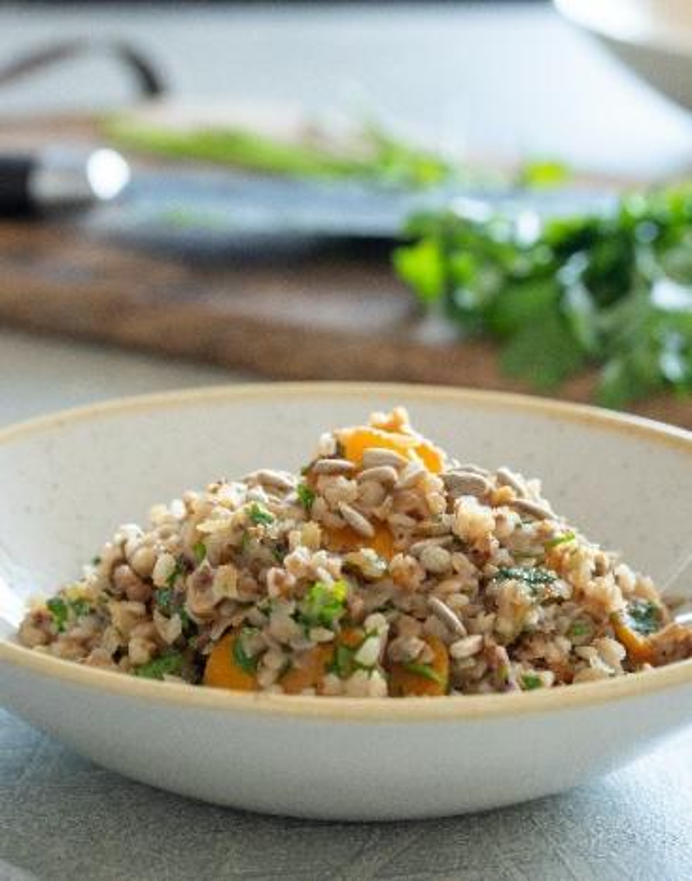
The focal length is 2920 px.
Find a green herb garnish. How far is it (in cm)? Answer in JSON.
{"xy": [526, 575], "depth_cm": 70.7}
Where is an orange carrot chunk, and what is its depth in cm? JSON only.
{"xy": [227, 668], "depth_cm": 68.5}
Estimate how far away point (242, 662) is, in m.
0.680
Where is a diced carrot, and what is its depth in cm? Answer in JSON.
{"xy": [390, 443], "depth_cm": 72.9}
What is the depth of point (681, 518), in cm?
80.0
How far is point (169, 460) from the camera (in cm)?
84.0
